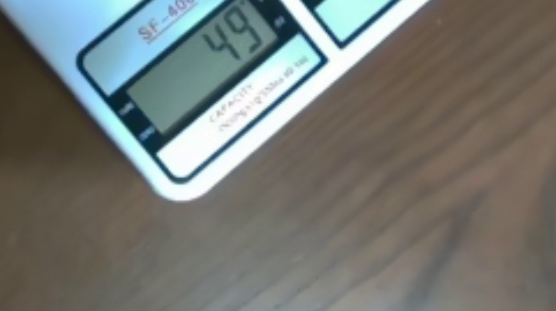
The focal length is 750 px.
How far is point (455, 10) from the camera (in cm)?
27.8
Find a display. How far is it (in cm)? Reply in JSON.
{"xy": [213, 56], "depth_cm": 25.2}
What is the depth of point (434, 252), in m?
0.27
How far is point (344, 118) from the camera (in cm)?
27.1
